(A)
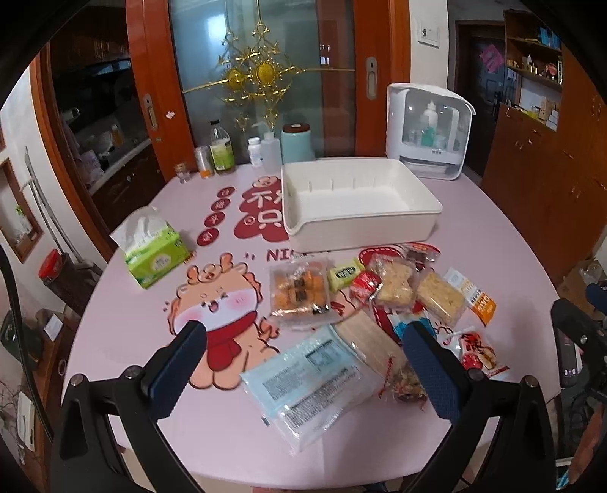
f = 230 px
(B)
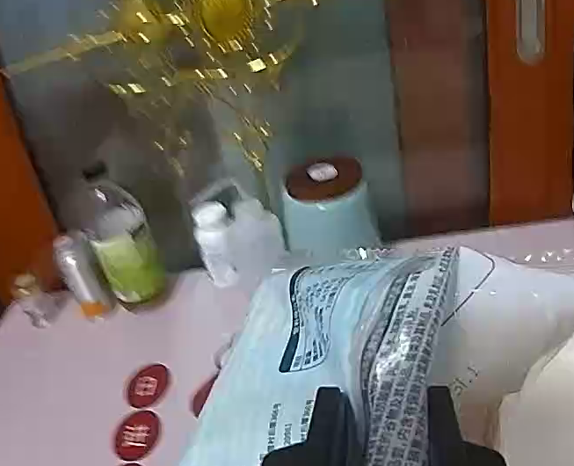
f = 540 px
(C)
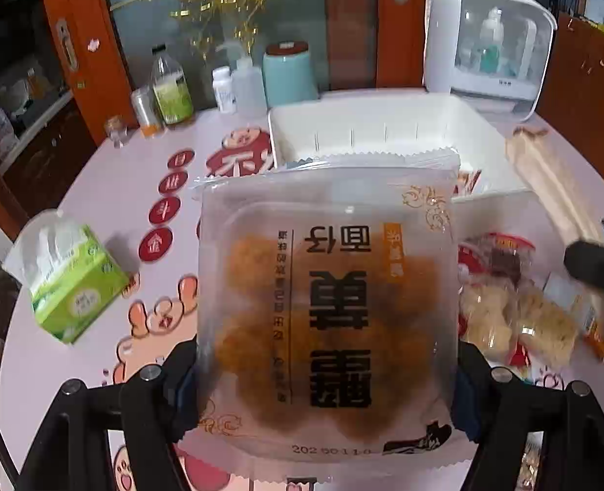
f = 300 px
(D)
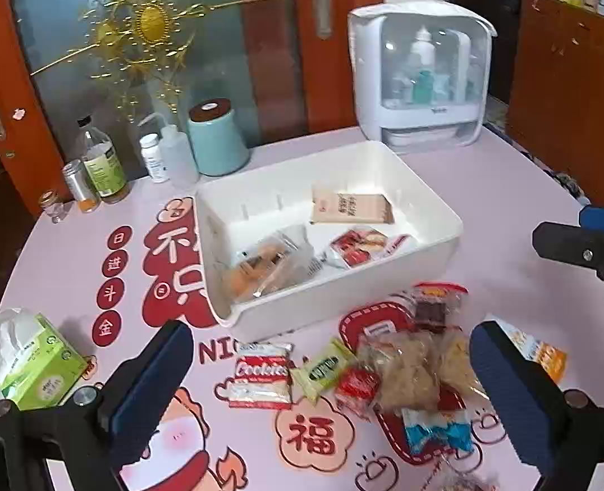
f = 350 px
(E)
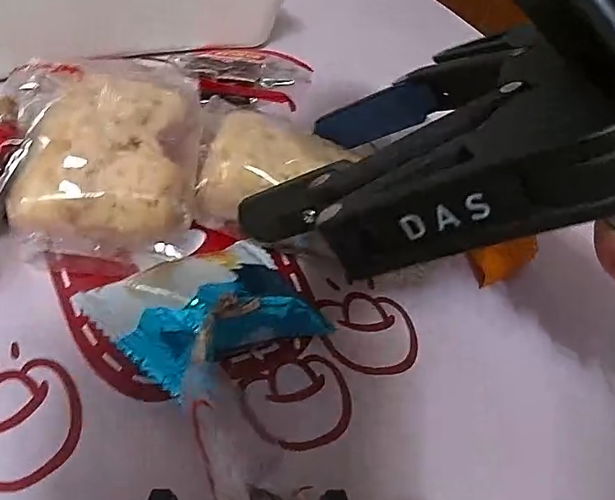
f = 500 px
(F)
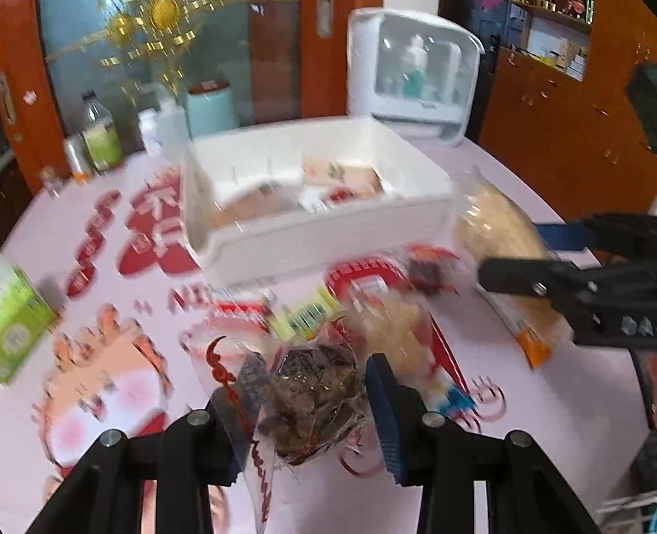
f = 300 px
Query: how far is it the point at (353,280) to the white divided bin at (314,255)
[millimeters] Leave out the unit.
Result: 53
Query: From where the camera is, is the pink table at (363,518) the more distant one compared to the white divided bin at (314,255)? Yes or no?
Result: no
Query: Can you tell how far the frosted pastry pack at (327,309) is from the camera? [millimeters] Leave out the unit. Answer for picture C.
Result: 79
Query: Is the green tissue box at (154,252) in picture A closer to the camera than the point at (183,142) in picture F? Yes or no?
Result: yes
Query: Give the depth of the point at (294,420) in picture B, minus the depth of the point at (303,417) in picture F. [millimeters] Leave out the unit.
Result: 24
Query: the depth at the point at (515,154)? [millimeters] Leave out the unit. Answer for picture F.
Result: 1725
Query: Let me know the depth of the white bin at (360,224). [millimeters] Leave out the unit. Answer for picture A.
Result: 400
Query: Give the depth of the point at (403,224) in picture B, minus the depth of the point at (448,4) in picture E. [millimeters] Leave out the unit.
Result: -1241
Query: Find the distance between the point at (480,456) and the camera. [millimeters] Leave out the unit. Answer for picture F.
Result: 63
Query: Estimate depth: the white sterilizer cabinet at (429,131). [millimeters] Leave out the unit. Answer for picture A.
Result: 558
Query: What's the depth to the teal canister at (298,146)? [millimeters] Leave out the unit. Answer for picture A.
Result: 664
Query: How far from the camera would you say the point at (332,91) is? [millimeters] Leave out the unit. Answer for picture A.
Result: 644
